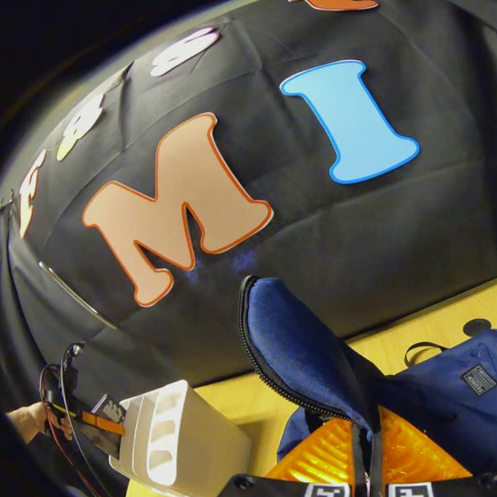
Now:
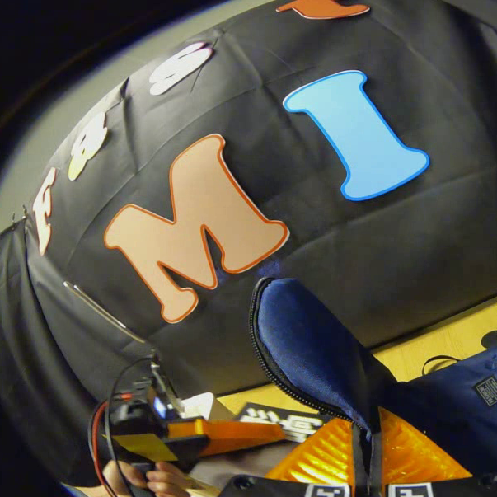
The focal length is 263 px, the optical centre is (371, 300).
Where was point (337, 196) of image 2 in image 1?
[325, 178]
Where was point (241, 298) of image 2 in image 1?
[219, 283]
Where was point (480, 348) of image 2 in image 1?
[463, 336]
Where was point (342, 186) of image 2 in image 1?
[331, 169]
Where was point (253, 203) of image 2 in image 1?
[239, 182]
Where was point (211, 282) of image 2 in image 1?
[188, 262]
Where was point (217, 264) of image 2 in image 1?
[195, 244]
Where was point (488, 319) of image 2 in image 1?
[468, 308]
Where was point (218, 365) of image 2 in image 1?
[192, 353]
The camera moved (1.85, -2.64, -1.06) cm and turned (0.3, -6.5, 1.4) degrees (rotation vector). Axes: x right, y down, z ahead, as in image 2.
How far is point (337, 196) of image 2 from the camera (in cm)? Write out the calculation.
Same point in image 1: (325, 178)
Lens distortion: too large to triangulate
Depth by eye ≈ 38.5 cm
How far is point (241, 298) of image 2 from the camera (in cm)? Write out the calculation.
Same point in image 1: (219, 283)
Lens distortion: too large to triangulate
Depth by eye ≈ 46.1 cm
